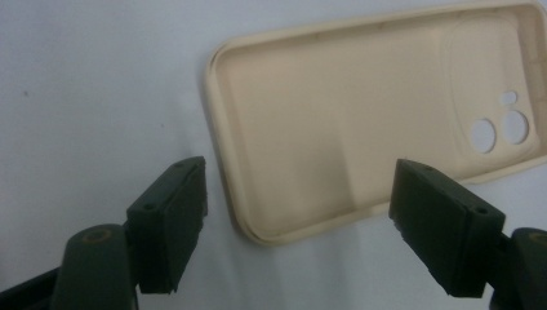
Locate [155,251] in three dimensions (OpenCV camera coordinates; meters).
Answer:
(-0.026, 0.021, 0.062)

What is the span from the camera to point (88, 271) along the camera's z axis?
0.050 metres

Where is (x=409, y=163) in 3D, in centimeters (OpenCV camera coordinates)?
(4.3, 0.3, 8.7)

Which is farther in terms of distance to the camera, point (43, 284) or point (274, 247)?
point (274, 247)

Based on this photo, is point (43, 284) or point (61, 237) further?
point (61, 237)

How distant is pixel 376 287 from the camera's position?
0.432ft

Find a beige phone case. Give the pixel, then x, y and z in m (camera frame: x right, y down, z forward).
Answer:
(360,122), at (0.040, -0.015, 0.129)

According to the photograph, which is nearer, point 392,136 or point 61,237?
point 61,237

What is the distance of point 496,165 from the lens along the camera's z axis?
0.478 ft

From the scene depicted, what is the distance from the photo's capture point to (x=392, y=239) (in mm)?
133

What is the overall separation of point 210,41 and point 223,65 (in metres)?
0.011

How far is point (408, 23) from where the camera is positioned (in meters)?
0.132

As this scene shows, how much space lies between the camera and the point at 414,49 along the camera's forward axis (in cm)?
13.3

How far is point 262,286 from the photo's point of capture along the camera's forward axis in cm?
12.0

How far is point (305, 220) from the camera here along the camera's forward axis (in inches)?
4.88

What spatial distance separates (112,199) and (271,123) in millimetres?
70

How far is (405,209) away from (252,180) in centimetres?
6.0
